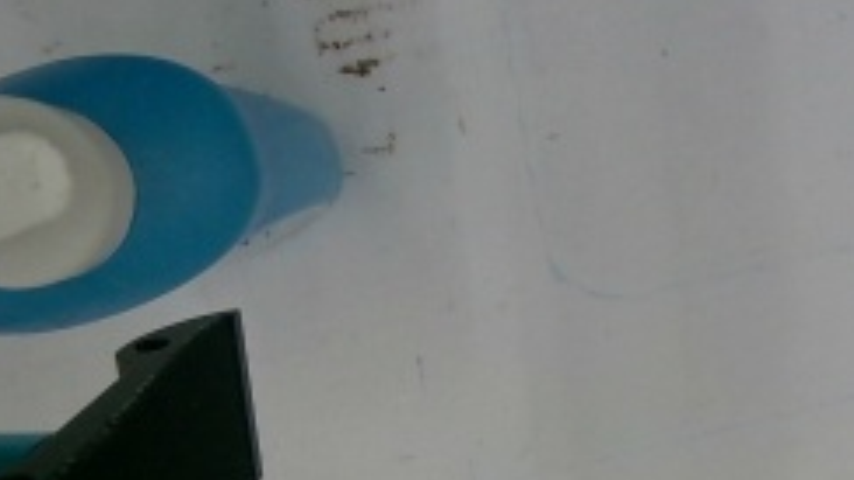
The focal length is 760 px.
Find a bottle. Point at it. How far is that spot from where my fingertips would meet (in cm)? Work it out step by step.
Where the fingertips would meet: at (584, 334), depth ~ 11.2 cm
Bottle: at (82, 194), depth ~ 12.5 cm
Ahead = object depth - fingertip depth = 12.5 - 11.2 = 1.3 cm
Right of the fingertips ~ -8.2 cm
Down from the fingertips ~ -2.2 cm
Straight-line distance = sqrt(ahead**2 + right**2 + down**2) = sqrt(1.3**2 + (-8.2)**2 + (-2.2)**2) = 8.6 cm
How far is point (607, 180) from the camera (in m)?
0.33
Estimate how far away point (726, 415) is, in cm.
35.6
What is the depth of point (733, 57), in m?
0.33
